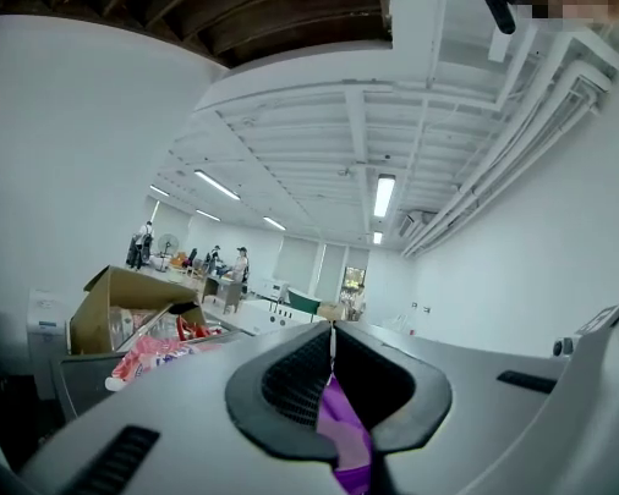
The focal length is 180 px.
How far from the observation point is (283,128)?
188.1 centimetres

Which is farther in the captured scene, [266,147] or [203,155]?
[203,155]

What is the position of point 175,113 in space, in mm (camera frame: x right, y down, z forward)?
(-965, -912, 953)

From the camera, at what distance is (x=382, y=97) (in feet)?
3.871

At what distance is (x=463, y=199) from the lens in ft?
5.640

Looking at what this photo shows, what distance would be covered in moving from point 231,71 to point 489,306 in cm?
322.5

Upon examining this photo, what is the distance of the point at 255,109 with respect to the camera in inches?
64.91

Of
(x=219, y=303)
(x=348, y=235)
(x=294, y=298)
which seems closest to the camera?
(x=219, y=303)

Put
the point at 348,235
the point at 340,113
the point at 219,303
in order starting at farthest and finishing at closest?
the point at 348,235, the point at 219,303, the point at 340,113

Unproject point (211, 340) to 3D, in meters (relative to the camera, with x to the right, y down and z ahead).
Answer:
(-0.283, 0.268, 0.476)

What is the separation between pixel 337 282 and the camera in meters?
4.706

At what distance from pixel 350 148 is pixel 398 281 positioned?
3659 mm

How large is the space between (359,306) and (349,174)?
355.9cm

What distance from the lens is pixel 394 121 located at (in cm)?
139.0

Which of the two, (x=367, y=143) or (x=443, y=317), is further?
(x=443, y=317)

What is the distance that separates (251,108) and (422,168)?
2.094m

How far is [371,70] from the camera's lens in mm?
808

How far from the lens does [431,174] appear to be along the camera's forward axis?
1894mm

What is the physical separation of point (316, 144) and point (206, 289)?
3.863 meters

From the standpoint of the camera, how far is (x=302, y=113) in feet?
5.227

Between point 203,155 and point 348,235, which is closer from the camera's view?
point 203,155

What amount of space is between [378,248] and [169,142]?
15.569ft

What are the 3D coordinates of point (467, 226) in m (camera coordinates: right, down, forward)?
(2.281, -0.264, 2.103)
